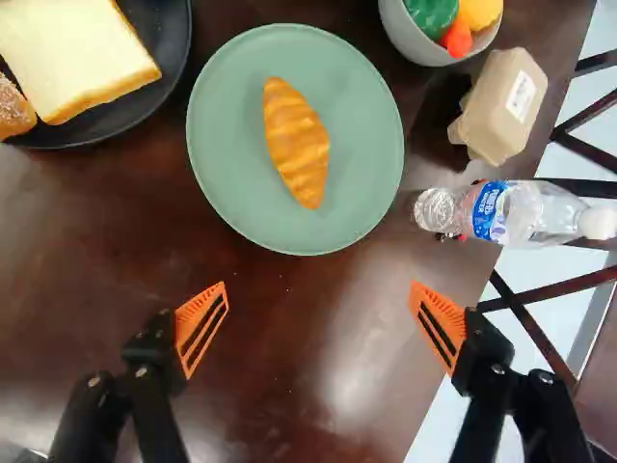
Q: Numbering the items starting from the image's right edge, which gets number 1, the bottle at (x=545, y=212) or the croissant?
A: the bottle
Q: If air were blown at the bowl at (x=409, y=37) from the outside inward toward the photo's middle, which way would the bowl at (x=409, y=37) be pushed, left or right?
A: left
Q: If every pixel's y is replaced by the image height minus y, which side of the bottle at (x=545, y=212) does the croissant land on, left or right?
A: left
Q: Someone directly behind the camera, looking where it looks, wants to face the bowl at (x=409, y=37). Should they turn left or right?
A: right
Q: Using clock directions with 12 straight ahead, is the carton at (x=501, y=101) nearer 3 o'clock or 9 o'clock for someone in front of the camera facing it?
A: 9 o'clock
